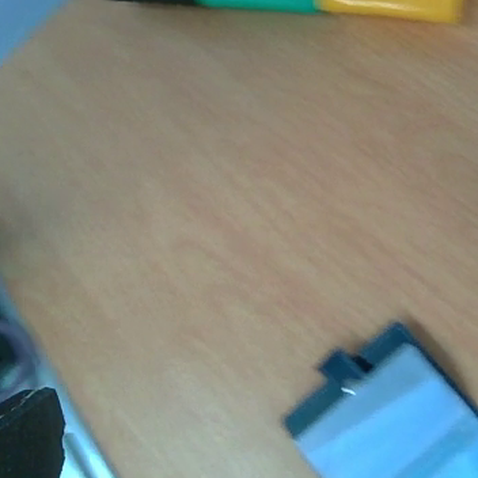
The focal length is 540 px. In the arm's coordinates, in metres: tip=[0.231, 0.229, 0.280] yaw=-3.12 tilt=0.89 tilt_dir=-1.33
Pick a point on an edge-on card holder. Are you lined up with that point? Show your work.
Edge-on card holder: at (408, 455)
Where the gripper would land if it went straight down: (420, 446)
Gap right in the picture ≈ -0.008 m
Gap up in the picture ≈ -0.005 m
Picture right, in the arm's axes = (cos(yaw), sin(yaw)) = (cos(-3.12), sin(-3.12)) = (-1.000, -0.022)
Picture up, in the arm's axes = (-sin(yaw), cos(yaw)) = (0.022, -1.000)
Move = gap right × picture right + gap up × picture up = -0.008 × (-1.000, -0.022) + (-0.005) × (0.022, -1.000) = (0.008, 0.005) m
Goal = tip + move = (0.231, 0.229) + (0.008, 0.005) = (0.239, 0.234) m
Length of the move = √(0.008² + 0.005²) = 0.009 m
Lined up (within 0.02 m)? 0.009 < 0.02, so yes
